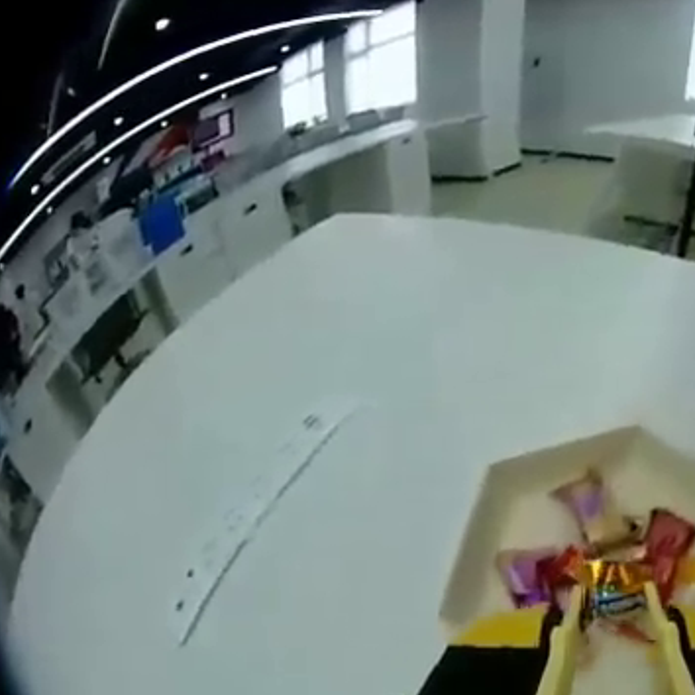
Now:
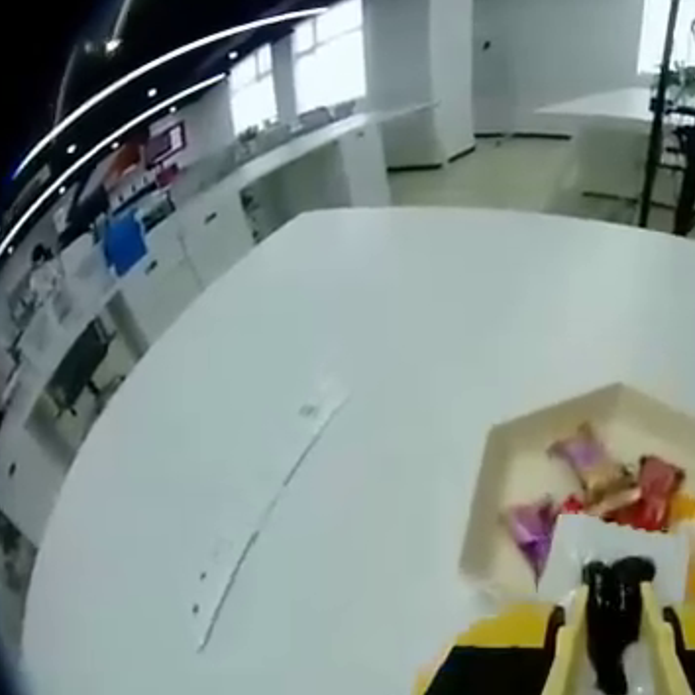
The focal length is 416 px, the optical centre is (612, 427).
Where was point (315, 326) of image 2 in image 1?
[332, 333]
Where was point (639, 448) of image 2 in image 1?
[650, 499]
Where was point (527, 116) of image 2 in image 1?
[574, 136]
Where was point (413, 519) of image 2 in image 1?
[404, 549]
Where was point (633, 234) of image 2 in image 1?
[669, 264]
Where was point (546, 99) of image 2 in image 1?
[594, 119]
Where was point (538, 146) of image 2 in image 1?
[584, 166]
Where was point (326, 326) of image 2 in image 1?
[343, 335]
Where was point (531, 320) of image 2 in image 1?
[551, 348]
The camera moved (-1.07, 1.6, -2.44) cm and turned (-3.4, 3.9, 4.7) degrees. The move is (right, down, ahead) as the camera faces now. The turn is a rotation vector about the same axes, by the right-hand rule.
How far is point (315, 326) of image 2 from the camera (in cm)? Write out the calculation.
Same point in image 1: (332, 333)
Lens distortion: too large to triangulate
Estimated depth ≈ 41.9 cm
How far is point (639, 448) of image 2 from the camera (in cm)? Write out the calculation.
Same point in image 1: (650, 499)
Lens distortion: small
With the camera's turn undone = (650, 499) rotated by (3.4, -3.9, -4.7) degrees = (626, 471)
Shift in y = 471 − 448 = 23 px
Pixels from centre = 471 − 427 = 44 px
Depth = (focal length × move down − pixels from centre × move ahead) ÷ shift = (416 × 1.6 − 44 × (-2.44)) ÷ 23 = (665.6 − (-107.36)) ÷ 23 = 772.96 ÷ 23 = 33.6 cm
